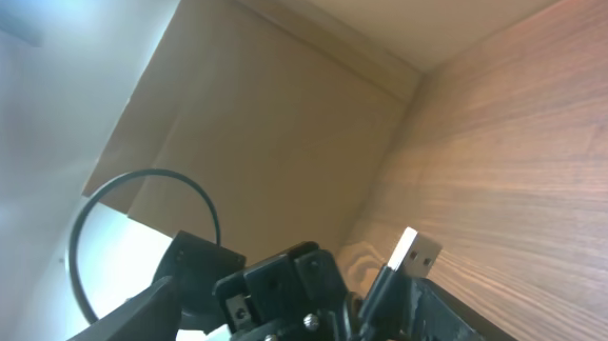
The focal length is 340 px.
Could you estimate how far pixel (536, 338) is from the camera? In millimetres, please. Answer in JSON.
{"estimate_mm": 384}
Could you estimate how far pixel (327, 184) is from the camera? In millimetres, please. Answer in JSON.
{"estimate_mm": 1026}
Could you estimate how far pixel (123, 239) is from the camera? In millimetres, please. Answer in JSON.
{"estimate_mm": 1979}
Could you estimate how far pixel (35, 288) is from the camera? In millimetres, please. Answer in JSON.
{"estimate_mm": 2081}
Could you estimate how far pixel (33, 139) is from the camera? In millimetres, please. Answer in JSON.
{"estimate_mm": 2092}
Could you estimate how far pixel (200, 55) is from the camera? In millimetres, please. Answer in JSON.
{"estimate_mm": 1003}
